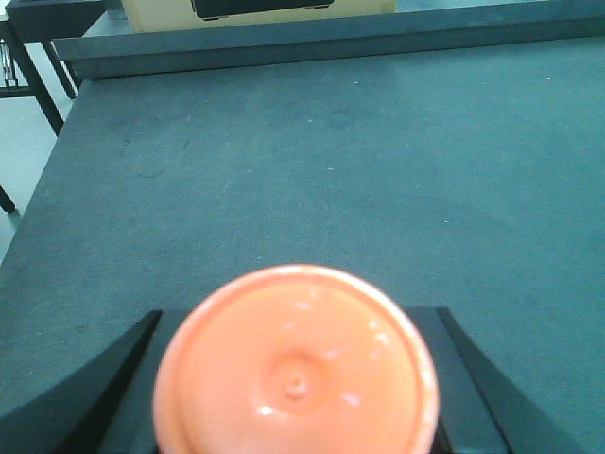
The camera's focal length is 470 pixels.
Query: Need the camera-distance difference: the surface at (44, 219) minus the surface at (424, 316). In inches, please. Roughly is fine. Digits only.
Result: 21
Query: camera to the surface at (112, 136) distance pls
In inches, please. Roughly is fine. Digits only.
Result: 29
Query: Depth check: which is nearer the camera, the surface at (585, 183) or the surface at (430, 56)?
Result: surface at (585, 183)
Query: what depth is the surface at (422, 119) at
In inches, please. Roughly is fine. Digits only.
Result: 28
